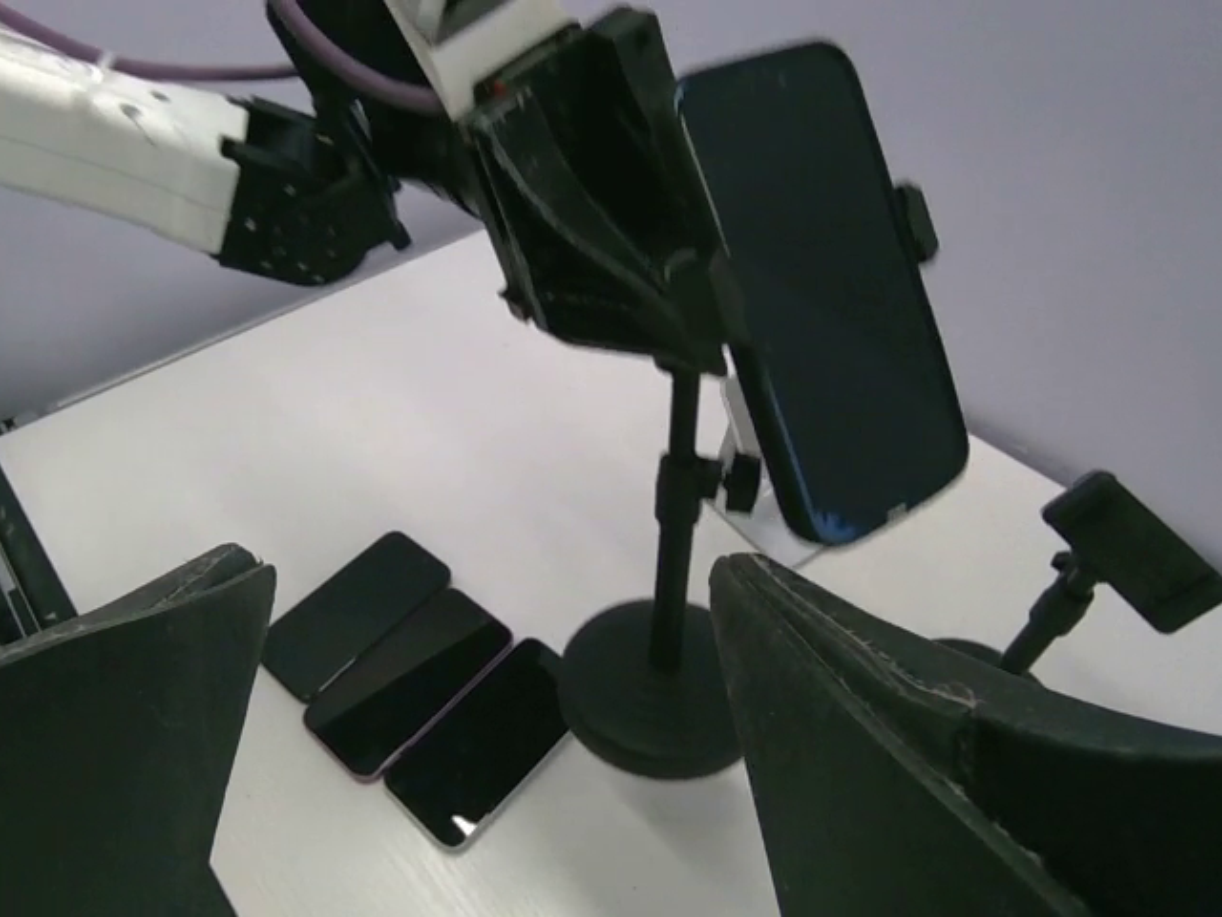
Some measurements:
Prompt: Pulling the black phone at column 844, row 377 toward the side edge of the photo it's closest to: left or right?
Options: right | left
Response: right

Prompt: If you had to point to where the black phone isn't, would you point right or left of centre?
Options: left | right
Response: left

